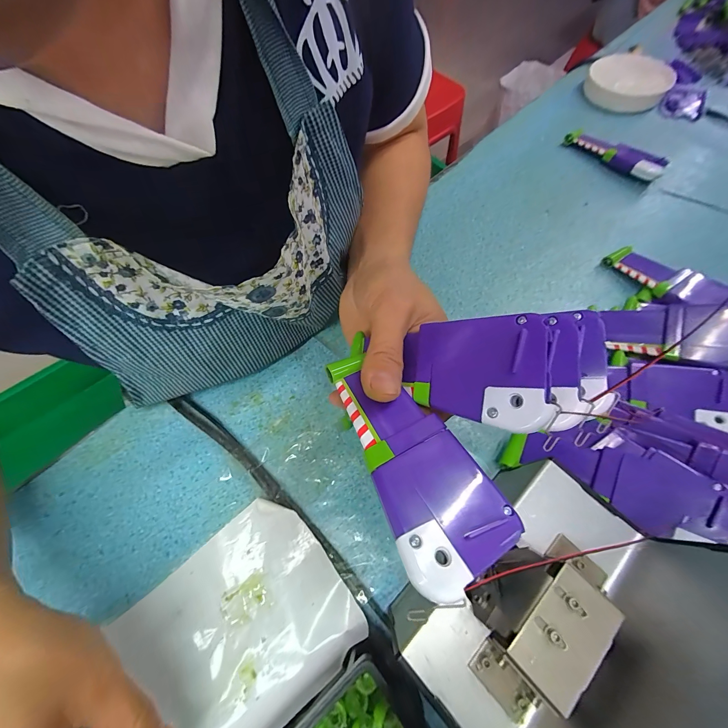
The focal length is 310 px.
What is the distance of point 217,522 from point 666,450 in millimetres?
317

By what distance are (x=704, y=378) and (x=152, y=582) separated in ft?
1.401

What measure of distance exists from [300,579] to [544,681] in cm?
15.2

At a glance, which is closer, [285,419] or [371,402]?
[371,402]

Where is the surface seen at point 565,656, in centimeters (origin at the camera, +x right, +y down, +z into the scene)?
(7.7, 11.1, 11.9)

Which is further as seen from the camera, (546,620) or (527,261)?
(527,261)

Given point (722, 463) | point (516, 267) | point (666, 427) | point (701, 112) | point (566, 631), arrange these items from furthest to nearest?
point (701, 112), point (516, 267), point (666, 427), point (722, 463), point (566, 631)

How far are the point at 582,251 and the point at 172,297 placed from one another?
38.7 cm

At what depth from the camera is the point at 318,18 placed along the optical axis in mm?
155

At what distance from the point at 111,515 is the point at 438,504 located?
0.254 metres

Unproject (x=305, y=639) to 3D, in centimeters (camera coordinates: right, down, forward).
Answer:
(-3.8, 17.8, 20.2)

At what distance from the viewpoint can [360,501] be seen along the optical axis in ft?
0.785

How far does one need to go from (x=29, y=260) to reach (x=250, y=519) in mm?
196

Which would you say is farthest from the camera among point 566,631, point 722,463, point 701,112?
point 701,112

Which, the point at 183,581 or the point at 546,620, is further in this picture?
the point at 183,581

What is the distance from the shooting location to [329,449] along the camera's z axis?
256 millimetres

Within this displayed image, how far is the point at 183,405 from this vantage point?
0.883ft

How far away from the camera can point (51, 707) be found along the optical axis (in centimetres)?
13.4

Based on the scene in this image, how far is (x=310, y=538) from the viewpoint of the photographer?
0.732 ft

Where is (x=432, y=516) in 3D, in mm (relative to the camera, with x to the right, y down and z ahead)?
(28, 63, 130)

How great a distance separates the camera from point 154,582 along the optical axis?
21.8 centimetres

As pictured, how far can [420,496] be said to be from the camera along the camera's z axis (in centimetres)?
13.6

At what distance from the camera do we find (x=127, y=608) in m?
0.211
